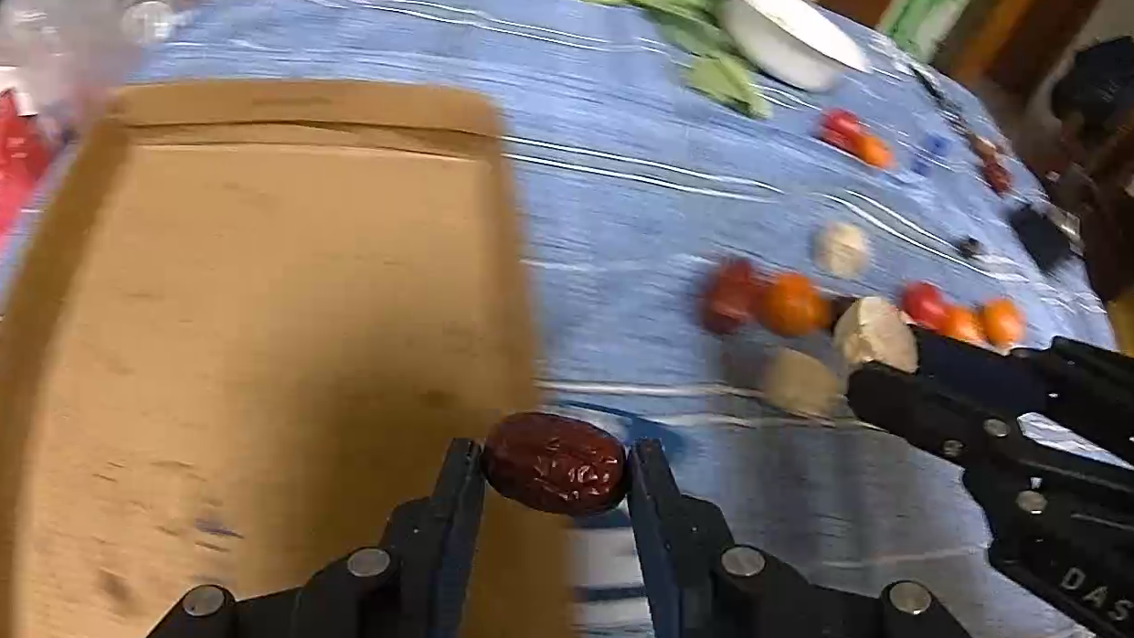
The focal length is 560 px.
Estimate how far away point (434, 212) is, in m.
0.256
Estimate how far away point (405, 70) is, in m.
0.304
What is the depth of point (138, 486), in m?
0.150
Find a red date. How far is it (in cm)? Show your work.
Pixel: (556, 465)
Edges: (546, 513), (565, 416)
Size in pixels = √((565 - 546)² + (513 - 416)²) = 99 px
Physical size ≈ 2.1 cm
Distance = focal length · physical size / size in pixels = 560 · 2.1 / 99 = 11.9 cm
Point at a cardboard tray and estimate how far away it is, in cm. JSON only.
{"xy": [222, 333], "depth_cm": 19.2}
